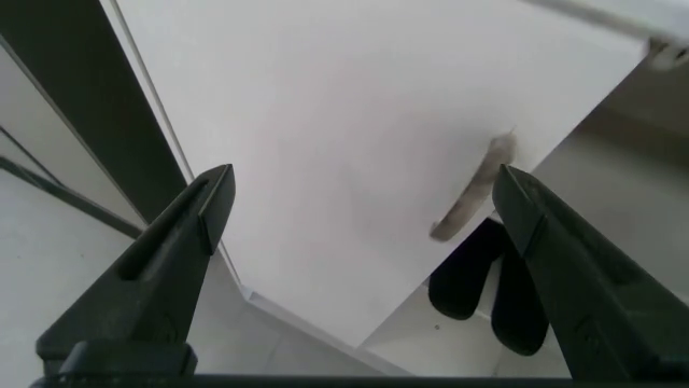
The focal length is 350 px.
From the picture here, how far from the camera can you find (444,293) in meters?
0.471

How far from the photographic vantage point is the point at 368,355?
63.4 centimetres

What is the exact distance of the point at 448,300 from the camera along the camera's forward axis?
46.7 centimetres

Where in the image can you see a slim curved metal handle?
(472, 203)

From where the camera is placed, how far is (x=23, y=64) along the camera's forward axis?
1.341 feet
